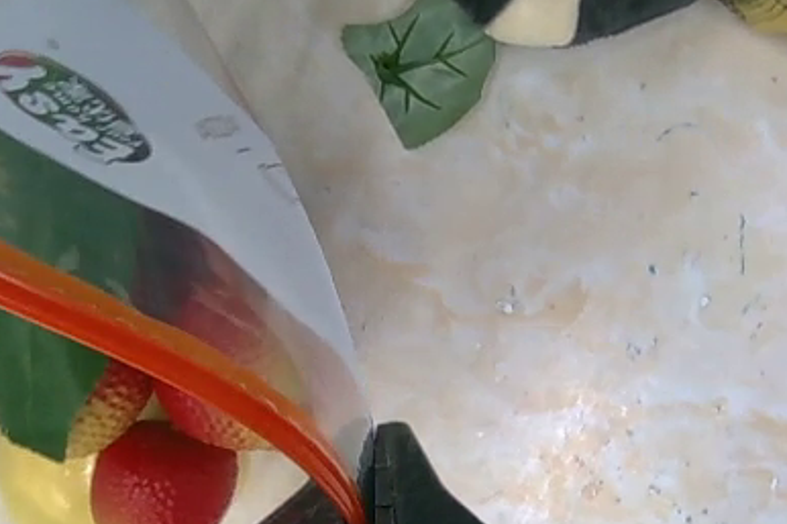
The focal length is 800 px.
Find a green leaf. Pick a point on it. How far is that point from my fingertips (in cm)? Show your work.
Where the fingertips would meet: at (377, 425), depth ≈ 14.9 cm
Green leaf: at (427, 60), depth ≈ 32.5 cm
Forward = object depth - fingertip depth = 32.5 - 14.9 = 17.6 cm
Right of the fingertips ≈ 1.6 cm
Down from the fingertips ≈ -12.5 cm
Total distance = sqrt(forward^2 + right^2 + down^2) = sqrt(17.6^2 + 1.6^2 + (-12.5)^2) = 21.6 cm
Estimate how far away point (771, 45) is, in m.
0.327
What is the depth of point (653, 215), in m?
0.333
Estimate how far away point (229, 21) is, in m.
0.330
